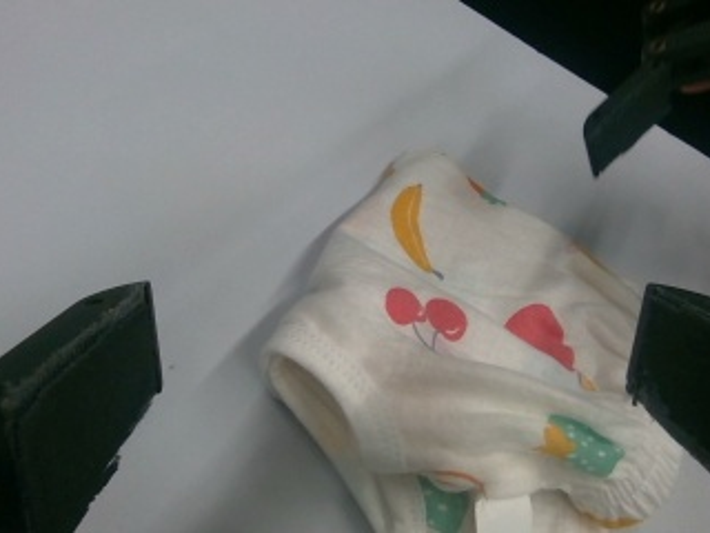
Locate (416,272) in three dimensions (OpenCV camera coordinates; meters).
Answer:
(0.023, 0.002, 0.179)

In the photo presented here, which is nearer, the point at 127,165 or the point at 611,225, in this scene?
the point at 127,165

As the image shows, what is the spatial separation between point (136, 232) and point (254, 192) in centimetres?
5.0

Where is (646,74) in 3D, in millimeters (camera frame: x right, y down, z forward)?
(105, -69, 173)

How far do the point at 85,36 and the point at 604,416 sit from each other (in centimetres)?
26.6

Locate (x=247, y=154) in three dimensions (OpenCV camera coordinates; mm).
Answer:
(-47, -49, 210)

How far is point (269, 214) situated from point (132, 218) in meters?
0.051

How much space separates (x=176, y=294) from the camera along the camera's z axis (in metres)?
0.160

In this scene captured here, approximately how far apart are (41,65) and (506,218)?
0.214 metres

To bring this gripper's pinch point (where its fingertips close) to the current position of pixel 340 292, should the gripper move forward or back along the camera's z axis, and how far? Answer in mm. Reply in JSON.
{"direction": "forward", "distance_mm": 30}

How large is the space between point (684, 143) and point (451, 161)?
10.70 inches

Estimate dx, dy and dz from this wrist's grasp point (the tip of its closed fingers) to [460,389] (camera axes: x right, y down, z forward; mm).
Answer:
(20, 27, 19)

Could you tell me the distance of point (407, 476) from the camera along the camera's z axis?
142 millimetres

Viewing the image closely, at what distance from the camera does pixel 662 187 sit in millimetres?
324

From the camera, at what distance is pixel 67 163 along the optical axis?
176 mm

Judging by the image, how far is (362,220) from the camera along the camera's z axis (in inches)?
7.31

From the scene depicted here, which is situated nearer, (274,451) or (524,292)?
(274,451)

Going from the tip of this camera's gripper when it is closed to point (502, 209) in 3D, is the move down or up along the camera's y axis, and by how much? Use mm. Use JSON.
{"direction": "up", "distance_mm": 32}

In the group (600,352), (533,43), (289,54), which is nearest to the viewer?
(600,352)

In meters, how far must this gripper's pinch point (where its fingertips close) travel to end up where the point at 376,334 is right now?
0.025

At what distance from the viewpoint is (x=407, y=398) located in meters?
0.125

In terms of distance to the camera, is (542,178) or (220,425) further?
(542,178)

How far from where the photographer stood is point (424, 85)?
0.300 metres

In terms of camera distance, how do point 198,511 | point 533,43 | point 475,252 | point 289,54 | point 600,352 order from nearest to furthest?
1. point 198,511
2. point 600,352
3. point 475,252
4. point 289,54
5. point 533,43

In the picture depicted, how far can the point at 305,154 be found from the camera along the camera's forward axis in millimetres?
223

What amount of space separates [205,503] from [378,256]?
9.0 centimetres

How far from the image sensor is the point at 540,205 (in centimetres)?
26.3
